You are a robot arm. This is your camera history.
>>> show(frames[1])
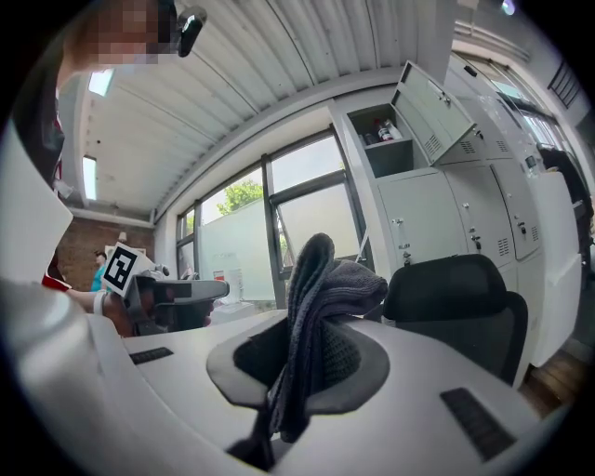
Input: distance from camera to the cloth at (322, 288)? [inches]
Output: I'd say 3.7 inches.
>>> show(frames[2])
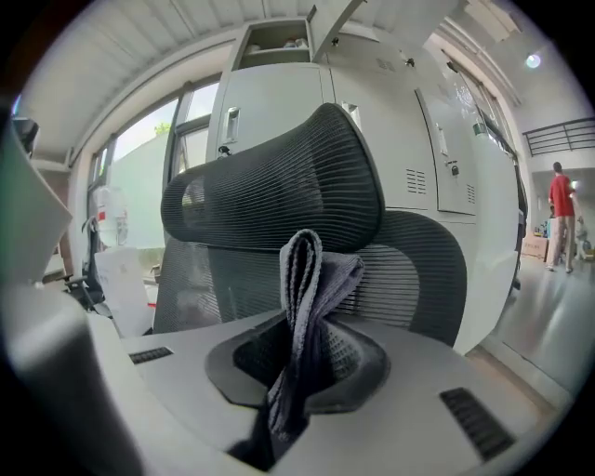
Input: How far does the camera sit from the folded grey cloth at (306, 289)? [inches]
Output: Approximately 3.6 inches.
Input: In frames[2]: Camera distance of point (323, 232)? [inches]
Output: 4.8 inches or so.
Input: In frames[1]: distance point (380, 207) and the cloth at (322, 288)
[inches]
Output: About 20.2 inches, straight-line.
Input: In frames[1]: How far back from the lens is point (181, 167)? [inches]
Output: Approximately 72.3 inches.
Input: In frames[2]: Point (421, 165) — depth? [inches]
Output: It's roughly 11.4 inches from the lens.
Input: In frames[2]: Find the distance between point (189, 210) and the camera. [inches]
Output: It's roughly 8.2 inches from the lens.
